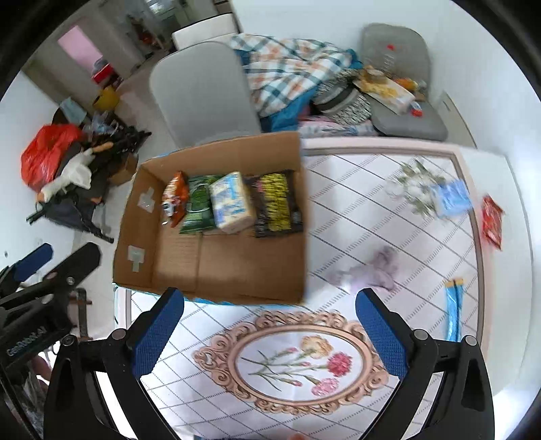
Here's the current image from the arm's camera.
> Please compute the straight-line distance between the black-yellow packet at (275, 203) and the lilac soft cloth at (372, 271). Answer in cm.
About 19.7 cm
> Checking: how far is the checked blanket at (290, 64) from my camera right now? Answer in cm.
About 67.1 cm
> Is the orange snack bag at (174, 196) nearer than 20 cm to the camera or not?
No
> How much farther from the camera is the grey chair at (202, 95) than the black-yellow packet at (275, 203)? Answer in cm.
About 27.9 cm
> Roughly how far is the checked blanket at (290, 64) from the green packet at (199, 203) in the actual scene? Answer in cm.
About 75.6 cm
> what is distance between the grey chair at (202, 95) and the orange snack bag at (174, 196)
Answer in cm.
About 50.4 cm
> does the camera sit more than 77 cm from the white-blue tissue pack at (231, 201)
No
